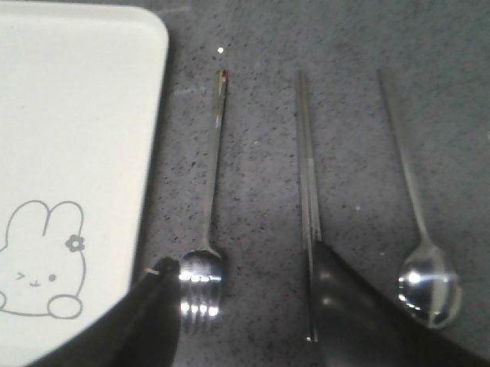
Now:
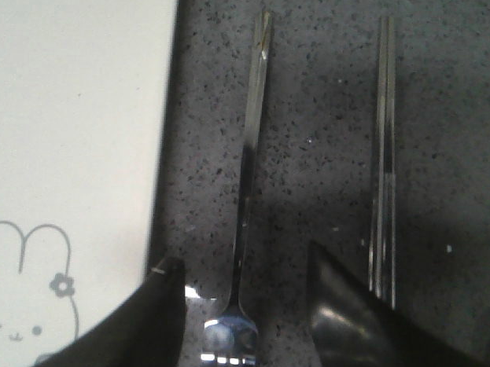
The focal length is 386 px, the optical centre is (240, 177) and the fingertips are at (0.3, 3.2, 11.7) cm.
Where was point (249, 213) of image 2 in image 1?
[215, 189]
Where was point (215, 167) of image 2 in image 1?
[190, 161]
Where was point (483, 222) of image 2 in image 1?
[378, 189]
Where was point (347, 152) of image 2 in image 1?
[281, 149]
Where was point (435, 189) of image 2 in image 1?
[343, 170]
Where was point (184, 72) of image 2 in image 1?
[169, 105]
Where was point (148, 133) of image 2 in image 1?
[144, 140]
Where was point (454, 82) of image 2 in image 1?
[347, 106]
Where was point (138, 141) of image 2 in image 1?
[137, 145]
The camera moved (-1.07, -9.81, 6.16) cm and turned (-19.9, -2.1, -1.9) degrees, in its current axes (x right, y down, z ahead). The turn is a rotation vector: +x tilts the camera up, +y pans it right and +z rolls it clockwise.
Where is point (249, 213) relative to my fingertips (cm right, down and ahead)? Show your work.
Match in image 1: (215, 189)
Lens distortion: small
Corrected for the turn = (215, 189) rotated by (19.9, 2.1, 1.9) degrees = (230, 50)
Shift in y = 50 - 213 = -163 px
Pixels from centre = 50 - 177 = -127 px
Depth = (focal length * move down - pixels from centre * move ahead) / shift = (386 * (-9.81) - (-127) * 6.16) / (-163) = (-3786.66 - (-782.32)) / (-163) = -3004.34 / (-163) = 18.4 cm
Right of the camera = (x - centre x) * depth / focal length = (249 - 240) * 18.4 / 386 = 0.4 cm
Down from the camera = (y - centre y) * depth / focal length = (213 - 177) * 18.4 / 386 = 1.7 cm
Offset = (right, down, depth) - fingertips = (0.4, 1.7, 18.4) - (0.3, 3.2, 11.7) = (0.1, -1.5, 6.7) cm
Is that point where the fingertips would close? no
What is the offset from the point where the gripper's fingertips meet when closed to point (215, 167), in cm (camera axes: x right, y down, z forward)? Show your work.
Match in image 1: (190, 161)
Lens distortion: small
Corrected for the turn = (190, 161) rotated by (19.9, 2.1, 1.9) degrees = (204, 18)
Shift in y = 18 - 167 = -149 px
Pixels from centre = 18 - 177 = -159 px
Depth = (focal length * move down - pixels from centre * move ahead) / shift = (386 * (-9.81) - (-159) * 6.16) / (-149) = (-3786.66 - (-979.44)) / (-149) = -2807.22 / (-149) = 18.8 cm
Right of the camera = (x - centre x) * depth / focal length = (215 - 240) * 18.8 / 386 = -1.2 cm
Down from the camera = (y - centre y) * depth / focal length = (167 - 177) * 18.8 / 386 = -0.5 cm
Offset = (right, down, depth) - fingertips = (-1.2, -0.5, 18.8) - (0.3, 3.2, 11.7) = (-1.5, -3.7, 7.1) cm
Is that point where the fingertips would close? no
